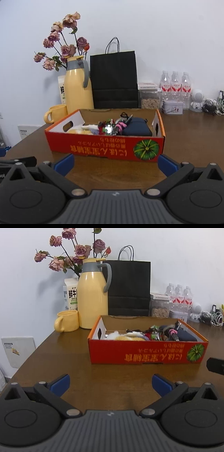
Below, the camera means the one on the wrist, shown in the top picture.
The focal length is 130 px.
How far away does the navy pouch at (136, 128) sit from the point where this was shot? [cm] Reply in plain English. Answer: 30.5 cm or so.
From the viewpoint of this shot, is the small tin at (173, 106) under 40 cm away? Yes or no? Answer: No
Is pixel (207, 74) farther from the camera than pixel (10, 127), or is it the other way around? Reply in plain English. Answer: Pixel (10, 127), I'd say.
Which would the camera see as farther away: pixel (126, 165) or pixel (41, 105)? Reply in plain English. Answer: That's pixel (41, 105).
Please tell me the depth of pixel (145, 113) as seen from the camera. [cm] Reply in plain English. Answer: Estimated at 48.4 cm.
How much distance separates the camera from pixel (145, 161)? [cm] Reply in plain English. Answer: 28.7 cm or so.
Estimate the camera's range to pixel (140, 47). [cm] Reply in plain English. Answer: Estimated at 68.7 cm.
